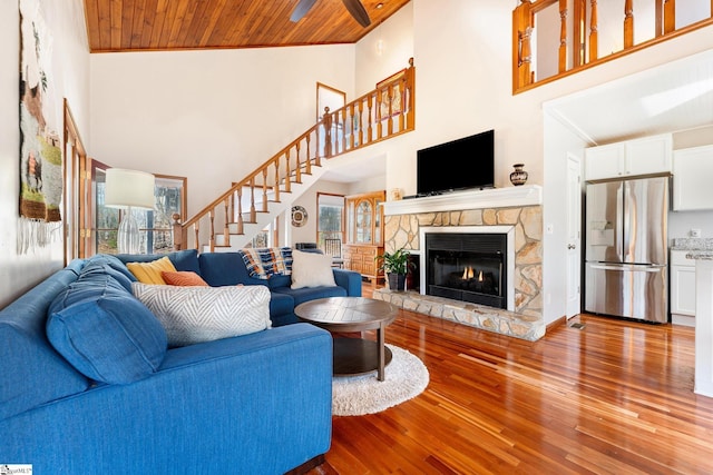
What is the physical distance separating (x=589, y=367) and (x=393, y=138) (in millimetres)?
3689

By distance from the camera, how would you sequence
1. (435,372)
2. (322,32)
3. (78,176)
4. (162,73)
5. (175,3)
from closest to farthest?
1. (435,372)
2. (78,176)
3. (175,3)
4. (162,73)
5. (322,32)

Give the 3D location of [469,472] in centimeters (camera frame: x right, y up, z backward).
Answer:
(49, -102, -138)

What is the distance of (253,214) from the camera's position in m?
4.93

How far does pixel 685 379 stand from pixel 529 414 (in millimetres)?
1368

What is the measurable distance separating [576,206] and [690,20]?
2.06m

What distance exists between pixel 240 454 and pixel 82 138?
12.8ft

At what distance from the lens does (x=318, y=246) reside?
7090mm

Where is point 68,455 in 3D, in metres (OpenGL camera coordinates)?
(-0.77, -0.58, -0.85)

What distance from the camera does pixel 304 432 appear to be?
1.30 m

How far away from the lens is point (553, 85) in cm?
314

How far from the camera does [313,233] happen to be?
7.00m

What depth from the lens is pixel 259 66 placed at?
5867mm

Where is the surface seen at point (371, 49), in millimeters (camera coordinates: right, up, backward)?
(323, 4044, -6844)

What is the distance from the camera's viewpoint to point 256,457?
46.1 inches

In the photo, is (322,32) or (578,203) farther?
(322,32)

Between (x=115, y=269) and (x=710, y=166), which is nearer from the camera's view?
(x=115, y=269)

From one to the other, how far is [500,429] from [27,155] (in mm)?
2546

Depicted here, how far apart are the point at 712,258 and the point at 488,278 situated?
1860 mm

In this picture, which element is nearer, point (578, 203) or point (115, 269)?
point (115, 269)

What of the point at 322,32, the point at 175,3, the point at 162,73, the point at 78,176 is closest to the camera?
the point at 78,176

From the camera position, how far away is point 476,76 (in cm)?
380

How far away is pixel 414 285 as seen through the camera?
179 inches
